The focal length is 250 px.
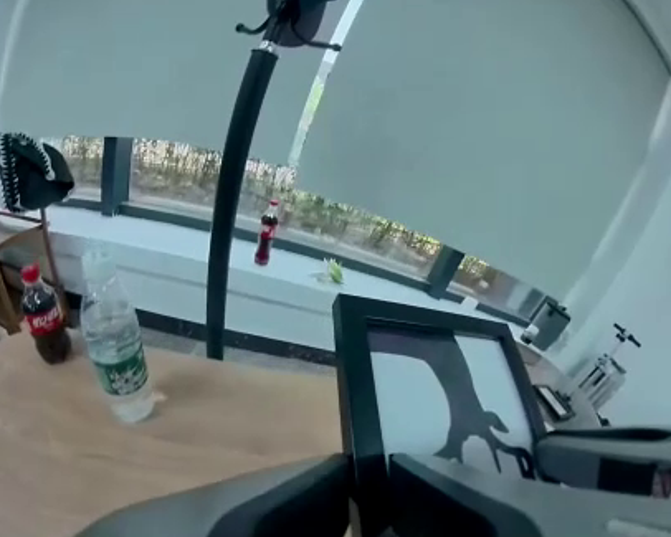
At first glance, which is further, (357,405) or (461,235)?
(461,235)

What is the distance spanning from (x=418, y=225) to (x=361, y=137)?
423mm

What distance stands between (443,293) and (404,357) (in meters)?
1.252

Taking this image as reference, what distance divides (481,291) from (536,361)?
1.966ft

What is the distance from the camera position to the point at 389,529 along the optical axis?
69 mm

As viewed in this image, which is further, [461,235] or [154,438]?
[461,235]

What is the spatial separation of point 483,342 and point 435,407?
0.062 metres

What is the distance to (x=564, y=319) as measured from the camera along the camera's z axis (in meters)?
1.076

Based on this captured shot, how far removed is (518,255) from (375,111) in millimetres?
947

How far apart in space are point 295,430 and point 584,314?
1760mm

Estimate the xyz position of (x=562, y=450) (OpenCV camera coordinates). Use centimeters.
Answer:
(13.5, 10.0, 8.5)

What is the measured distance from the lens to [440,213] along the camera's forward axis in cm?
103.4

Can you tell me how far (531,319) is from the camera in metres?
1.391

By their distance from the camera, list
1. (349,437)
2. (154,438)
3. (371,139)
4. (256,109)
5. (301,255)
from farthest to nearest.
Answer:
(301,255)
(371,139)
(256,109)
(154,438)
(349,437)

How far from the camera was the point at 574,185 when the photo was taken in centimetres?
95.9

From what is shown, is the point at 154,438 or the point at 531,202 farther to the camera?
the point at 531,202

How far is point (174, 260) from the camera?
85.9 cm

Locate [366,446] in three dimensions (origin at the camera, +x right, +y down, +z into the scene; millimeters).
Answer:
(13, 79, 92)

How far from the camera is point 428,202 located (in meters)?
1.017

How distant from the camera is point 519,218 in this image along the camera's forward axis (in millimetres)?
1036

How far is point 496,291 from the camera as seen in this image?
1.396 m

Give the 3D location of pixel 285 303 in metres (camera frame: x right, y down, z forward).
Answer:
(-0.195, 0.129, 0.950)

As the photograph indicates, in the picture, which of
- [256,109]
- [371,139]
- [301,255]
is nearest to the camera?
[256,109]
